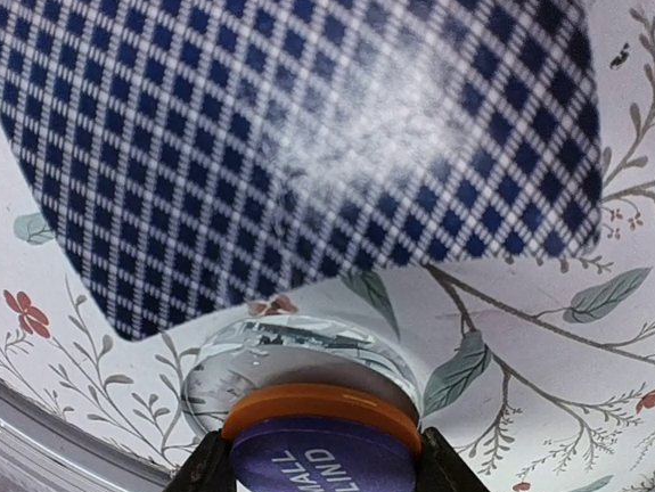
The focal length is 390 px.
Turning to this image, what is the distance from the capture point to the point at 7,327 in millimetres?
97

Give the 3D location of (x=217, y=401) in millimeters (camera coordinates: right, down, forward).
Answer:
(-27, 39, 89)

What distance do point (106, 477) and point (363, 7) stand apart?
20.8cm

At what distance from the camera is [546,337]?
78mm

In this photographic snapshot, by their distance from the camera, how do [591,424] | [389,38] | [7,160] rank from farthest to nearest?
[591,424]
[7,160]
[389,38]

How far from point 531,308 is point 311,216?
2.28 inches

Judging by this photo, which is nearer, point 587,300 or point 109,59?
point 109,59

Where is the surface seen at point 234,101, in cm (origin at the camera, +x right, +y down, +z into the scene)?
(-0.9, -1.5, 3.7)

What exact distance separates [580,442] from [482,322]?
0.239ft

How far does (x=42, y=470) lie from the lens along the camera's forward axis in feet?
0.53

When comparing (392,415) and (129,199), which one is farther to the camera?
(392,415)

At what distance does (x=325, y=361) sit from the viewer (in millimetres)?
80

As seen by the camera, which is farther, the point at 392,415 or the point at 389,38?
the point at 392,415

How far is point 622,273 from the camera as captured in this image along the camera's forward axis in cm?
6.9

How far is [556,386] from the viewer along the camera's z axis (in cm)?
8.6

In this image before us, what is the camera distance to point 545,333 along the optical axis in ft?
0.26

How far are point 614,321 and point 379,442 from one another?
62 mm

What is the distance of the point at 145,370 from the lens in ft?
0.31

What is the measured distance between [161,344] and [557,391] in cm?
10.5

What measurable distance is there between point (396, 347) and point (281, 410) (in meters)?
0.03

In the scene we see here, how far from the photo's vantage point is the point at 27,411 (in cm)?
13.9

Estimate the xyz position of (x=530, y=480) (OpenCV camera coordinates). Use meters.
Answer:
(0.074, 0.084, 0.110)

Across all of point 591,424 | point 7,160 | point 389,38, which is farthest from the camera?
point 591,424
